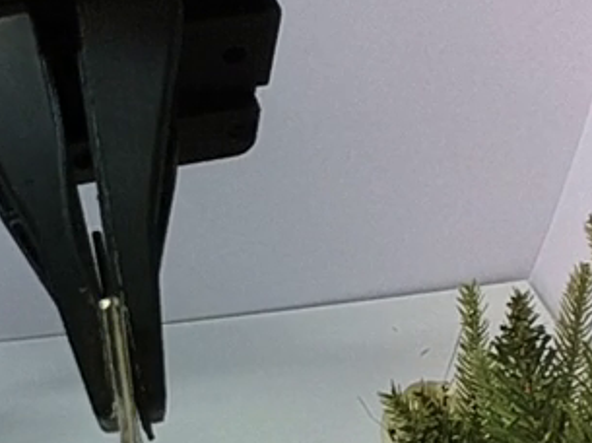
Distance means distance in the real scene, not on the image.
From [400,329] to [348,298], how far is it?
0.242 ft

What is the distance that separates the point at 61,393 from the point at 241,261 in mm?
237

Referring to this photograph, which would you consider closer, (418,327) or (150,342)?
(150,342)

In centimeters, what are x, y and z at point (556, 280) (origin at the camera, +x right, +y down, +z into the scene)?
(33.7, 6.8, 82.0)

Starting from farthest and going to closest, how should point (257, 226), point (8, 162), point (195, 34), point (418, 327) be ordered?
point (418, 327) → point (257, 226) → point (195, 34) → point (8, 162)

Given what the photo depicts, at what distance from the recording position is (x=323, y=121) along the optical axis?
0.636 metres

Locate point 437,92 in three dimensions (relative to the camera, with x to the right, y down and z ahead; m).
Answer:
(0.143, -0.129, 0.653)

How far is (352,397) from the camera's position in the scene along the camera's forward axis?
0.678 m

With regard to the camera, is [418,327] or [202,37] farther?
[418,327]

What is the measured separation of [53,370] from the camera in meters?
0.660

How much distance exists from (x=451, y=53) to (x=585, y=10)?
0.166 m

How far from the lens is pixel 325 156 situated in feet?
2.168

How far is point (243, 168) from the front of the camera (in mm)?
642

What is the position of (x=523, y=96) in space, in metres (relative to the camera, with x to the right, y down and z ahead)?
(0.244, -0.135, 0.684)

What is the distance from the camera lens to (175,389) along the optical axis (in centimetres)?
66.2

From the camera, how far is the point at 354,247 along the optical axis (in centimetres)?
74.8

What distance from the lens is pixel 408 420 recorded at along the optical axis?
0.280m

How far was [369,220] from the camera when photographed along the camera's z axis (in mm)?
730

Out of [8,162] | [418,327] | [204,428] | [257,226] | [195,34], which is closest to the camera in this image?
[8,162]

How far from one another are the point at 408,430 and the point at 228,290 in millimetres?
475

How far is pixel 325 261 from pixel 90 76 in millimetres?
642

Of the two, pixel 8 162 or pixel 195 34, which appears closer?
pixel 8 162

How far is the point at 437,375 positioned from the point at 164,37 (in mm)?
653
